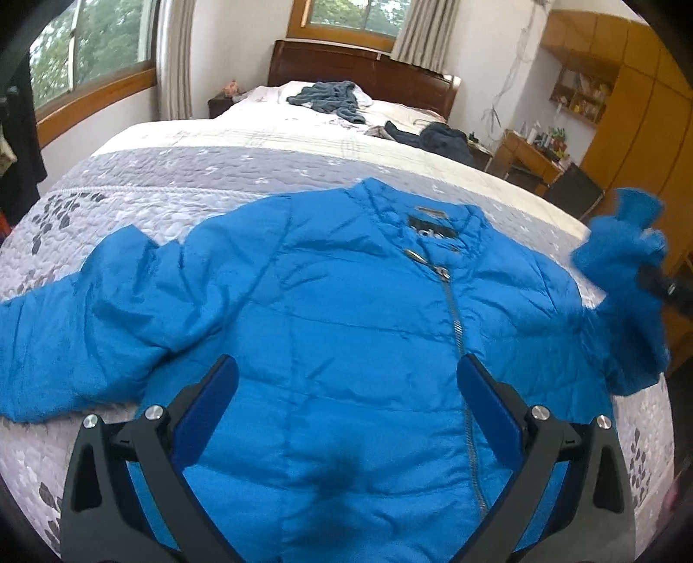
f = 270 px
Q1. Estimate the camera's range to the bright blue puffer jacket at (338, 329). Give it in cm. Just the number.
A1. 19.7

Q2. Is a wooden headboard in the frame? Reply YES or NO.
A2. YES.

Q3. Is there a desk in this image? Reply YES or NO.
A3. YES.

